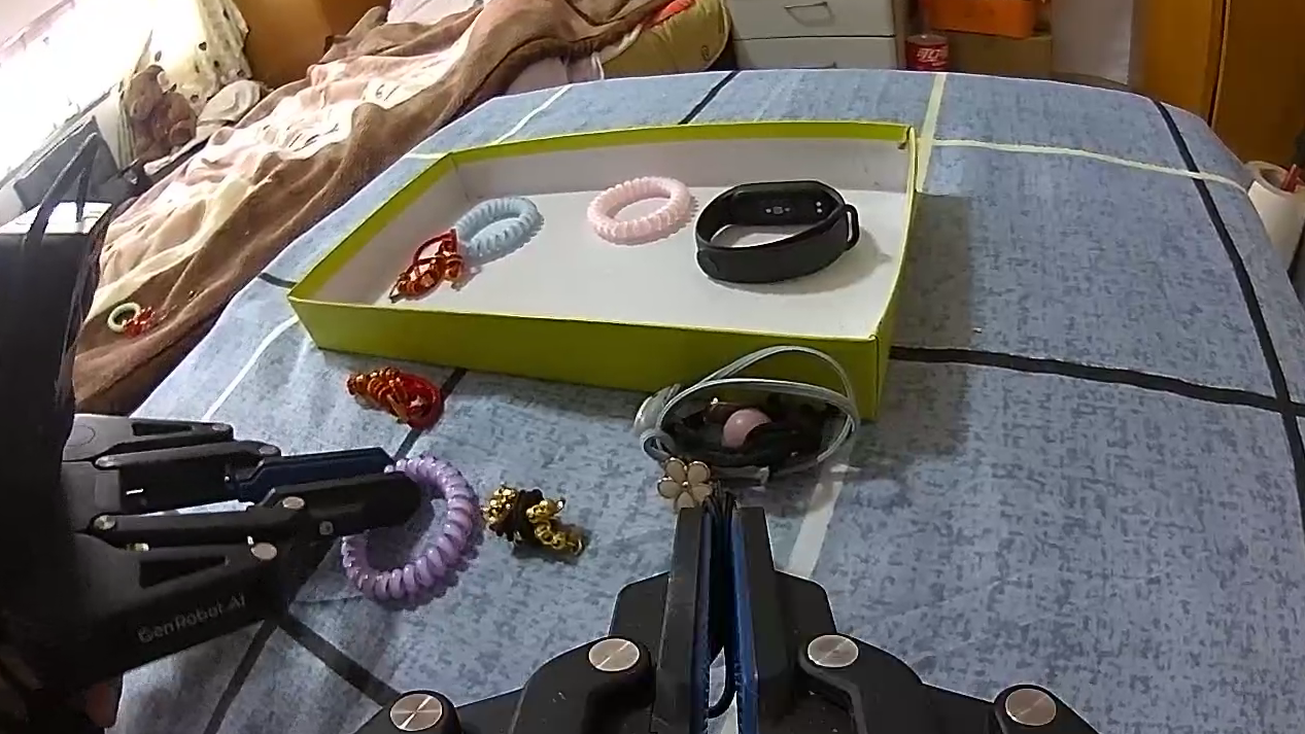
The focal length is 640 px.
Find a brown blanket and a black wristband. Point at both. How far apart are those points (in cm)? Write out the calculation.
Brown blanket: pixel (543, 19), depth ≈ 92.2 cm
Black wristband: pixel (812, 205), depth ≈ 26.1 cm
Offset across the image ≈ 61.4 cm
Depth offset = 92.2 - 26.1 = 66.1 cm
Total distance = √(offset across the image² + depth offset²) = √(61.4² + 66.1²) = 90.2 cm
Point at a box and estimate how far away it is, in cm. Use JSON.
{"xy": [543, 330], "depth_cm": 20.6}
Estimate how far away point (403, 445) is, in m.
0.219
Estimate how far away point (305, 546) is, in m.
0.147
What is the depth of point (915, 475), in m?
0.171
